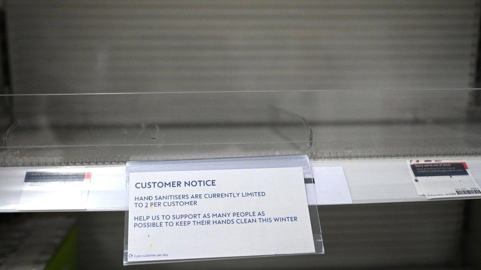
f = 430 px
Query: what depth is the out of stock label at (55, 189) at
Measure in mm. Leave out the unit.
Result: 354
Query: What is the distance between the clear plastic sign holder at (222, 167) and pixel (179, 115), measured point to point? Measure in mm. Leave out the unit.
Result: 120
Query: Find the depth of pixel (290, 213). Measure in mm. Leave out the unit.
Result: 351
Query: Now determine: the clear plastic sign holder or pixel (390, 109), which is farther from the camera?
Result: pixel (390, 109)
